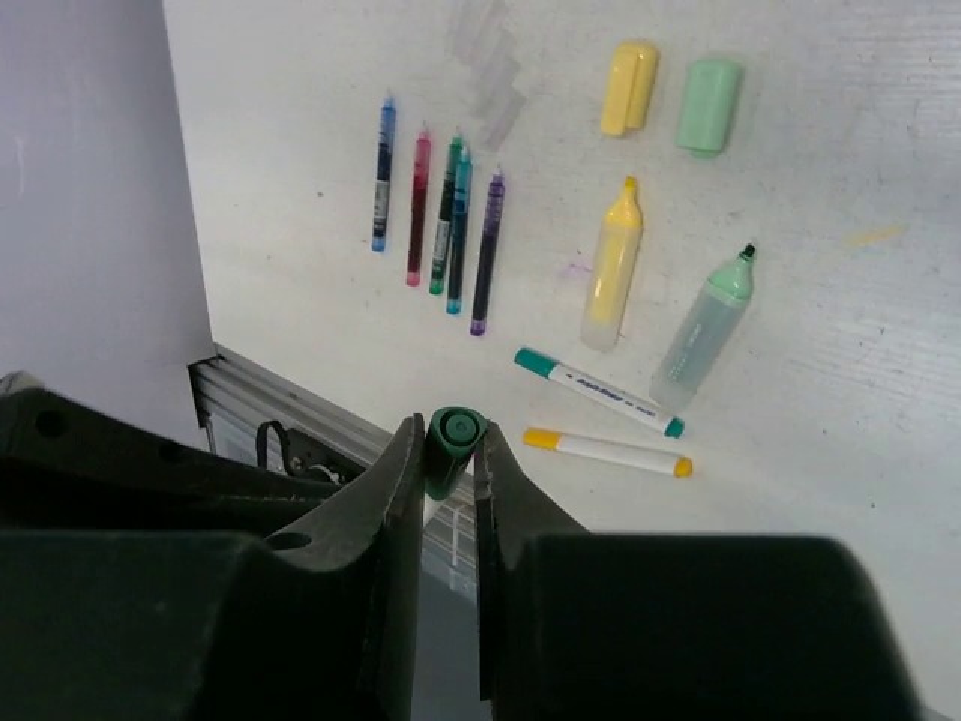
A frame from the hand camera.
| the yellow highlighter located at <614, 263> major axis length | 104mm |
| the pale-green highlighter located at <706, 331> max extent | 103mm |
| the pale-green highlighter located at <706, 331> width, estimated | 24mm |
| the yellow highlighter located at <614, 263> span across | 23mm |
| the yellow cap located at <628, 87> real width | 24mm |
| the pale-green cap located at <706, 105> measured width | 25mm |
